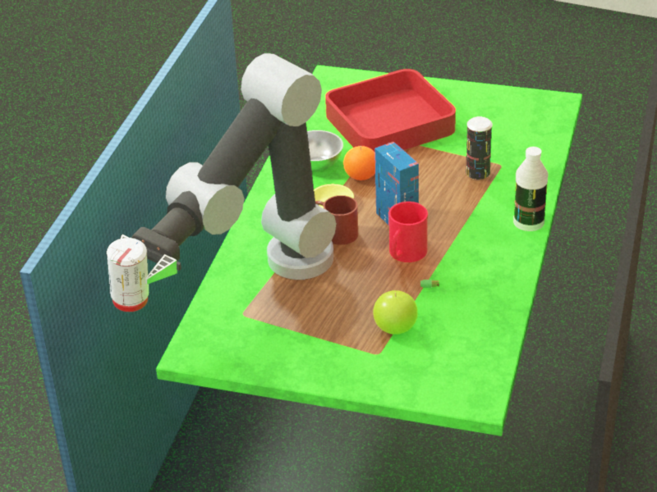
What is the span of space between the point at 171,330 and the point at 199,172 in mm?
778

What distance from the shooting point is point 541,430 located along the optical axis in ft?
11.267

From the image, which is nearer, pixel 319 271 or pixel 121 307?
pixel 121 307

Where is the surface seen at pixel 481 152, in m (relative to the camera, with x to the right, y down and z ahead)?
(0.327, -0.199, 2.995)

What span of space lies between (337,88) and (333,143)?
0.639 feet

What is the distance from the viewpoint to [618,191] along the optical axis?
4198mm

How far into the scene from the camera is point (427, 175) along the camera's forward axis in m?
3.065

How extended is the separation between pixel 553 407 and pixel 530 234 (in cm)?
75.4

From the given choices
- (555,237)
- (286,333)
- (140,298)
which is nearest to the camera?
(140,298)

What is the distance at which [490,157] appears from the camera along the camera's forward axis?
9.919 ft

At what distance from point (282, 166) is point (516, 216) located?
1.780 ft

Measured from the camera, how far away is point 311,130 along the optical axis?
123.21 inches

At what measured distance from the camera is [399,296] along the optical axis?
8.619 feet

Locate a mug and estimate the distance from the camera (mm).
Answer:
(408, 231), 2780 mm

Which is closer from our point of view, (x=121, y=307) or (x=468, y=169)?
(x=121, y=307)

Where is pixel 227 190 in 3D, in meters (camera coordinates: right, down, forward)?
(-0.187, -0.103, 2.613)

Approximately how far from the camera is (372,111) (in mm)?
3271

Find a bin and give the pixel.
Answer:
(391, 111)

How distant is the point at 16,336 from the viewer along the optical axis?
3777 mm
